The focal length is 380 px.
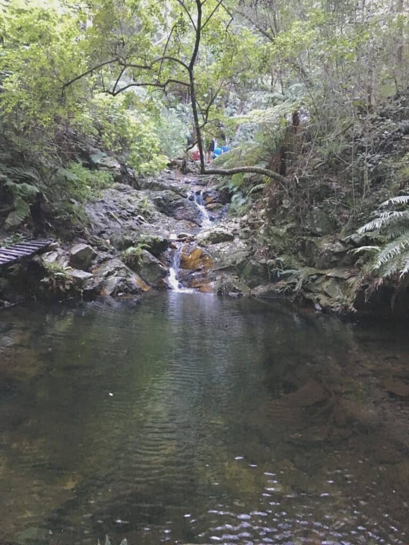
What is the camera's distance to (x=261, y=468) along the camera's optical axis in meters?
2.95

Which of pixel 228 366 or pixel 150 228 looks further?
pixel 150 228

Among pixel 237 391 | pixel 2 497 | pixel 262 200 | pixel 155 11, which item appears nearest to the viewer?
pixel 2 497

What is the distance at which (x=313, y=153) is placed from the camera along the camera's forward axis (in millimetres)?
10023

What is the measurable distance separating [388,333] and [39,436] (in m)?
6.08

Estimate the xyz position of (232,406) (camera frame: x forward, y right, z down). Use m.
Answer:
(4.07, 0.30, 1.42)

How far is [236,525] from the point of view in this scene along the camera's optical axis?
236cm

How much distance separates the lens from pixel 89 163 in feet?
48.3

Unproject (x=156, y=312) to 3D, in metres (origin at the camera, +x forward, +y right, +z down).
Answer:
(8.44, -1.05, 0.87)

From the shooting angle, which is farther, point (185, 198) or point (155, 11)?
point (185, 198)

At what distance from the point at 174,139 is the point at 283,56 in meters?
13.0

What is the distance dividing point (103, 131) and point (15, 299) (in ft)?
17.2

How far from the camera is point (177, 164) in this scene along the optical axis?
69.6 feet

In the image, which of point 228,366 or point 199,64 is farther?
point 199,64

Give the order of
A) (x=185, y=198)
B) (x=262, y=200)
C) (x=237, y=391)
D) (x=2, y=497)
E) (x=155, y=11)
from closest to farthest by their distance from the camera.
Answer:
(x=2, y=497), (x=237, y=391), (x=155, y=11), (x=262, y=200), (x=185, y=198)

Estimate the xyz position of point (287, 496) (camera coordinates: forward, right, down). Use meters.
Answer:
(2.64, 0.57, 1.55)

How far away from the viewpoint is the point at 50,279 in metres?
8.74

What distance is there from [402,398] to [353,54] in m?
5.91

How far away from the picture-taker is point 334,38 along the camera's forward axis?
6.89 metres

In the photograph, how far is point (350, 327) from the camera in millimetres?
7562

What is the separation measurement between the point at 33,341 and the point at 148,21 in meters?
4.95

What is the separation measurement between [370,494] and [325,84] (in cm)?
906

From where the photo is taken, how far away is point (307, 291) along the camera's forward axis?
985 cm
